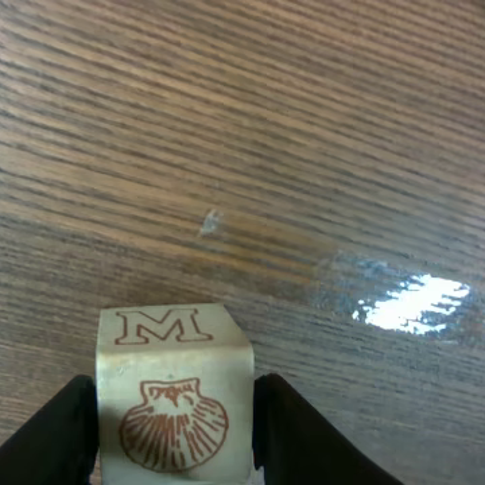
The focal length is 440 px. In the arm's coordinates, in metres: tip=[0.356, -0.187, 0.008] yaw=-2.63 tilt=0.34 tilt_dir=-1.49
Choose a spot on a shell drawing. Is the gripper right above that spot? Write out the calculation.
Shell drawing: pixel (175, 425)
Where the gripper would land: (177, 398)
Offset right in the picture ~ -0.002 m
Offset up in the picture ~ 0.000 m
Picture right, in the arm's axes = (cos(yaw), sin(yaw)) = (cos(-2.63), sin(-2.63)) = (-0.872, -0.490)
Picture up, in the arm's axes = (-sin(yaw), cos(yaw)) = (0.490, -0.872)
Move = offset right * picture right + offset up * picture up = -0.002 * (-0.872, -0.490) + 0.000 * (0.490, -0.872) = (0.002, 0.001) m
Goal = tip + move = (0.356, -0.187) + (0.002, 0.001) = (0.358, -0.186) m
Length of the move = sqrt(0.002**2 + 0.001**2) = 0.002 m
Lined up (within 0.02 m)? 0.002 < 0.02, so yes
